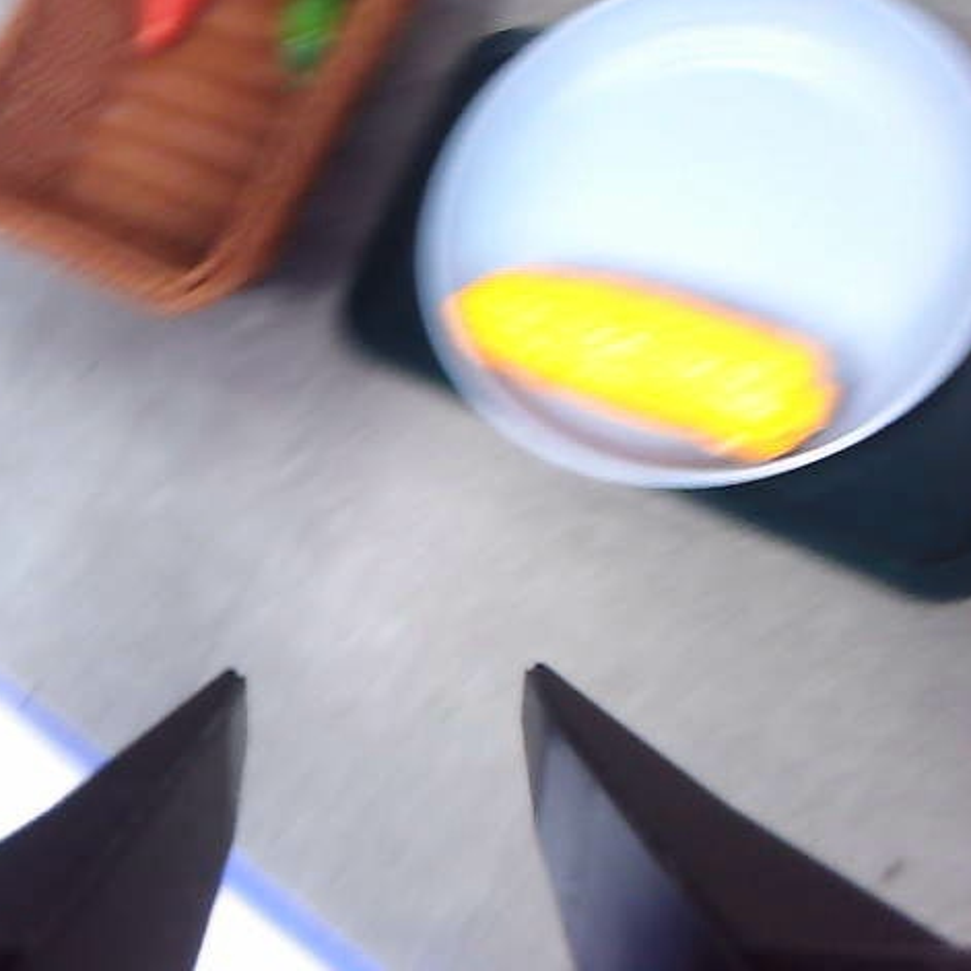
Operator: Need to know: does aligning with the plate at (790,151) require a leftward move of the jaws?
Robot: nope
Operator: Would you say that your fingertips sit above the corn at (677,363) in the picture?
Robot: nope
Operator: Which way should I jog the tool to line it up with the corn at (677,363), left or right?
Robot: right
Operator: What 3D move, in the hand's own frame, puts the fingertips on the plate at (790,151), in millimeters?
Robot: 153 to the right, 58 up, 264 forward
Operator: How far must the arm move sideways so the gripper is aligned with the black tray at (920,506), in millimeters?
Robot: 178 to the right
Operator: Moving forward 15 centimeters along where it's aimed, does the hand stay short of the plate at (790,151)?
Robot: yep
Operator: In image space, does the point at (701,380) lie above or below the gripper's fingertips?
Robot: above
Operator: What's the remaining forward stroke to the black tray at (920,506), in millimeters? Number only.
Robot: 179
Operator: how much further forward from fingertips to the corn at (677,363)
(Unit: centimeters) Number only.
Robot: 19.5
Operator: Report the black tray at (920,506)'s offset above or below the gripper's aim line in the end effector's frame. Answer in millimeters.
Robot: 50 down
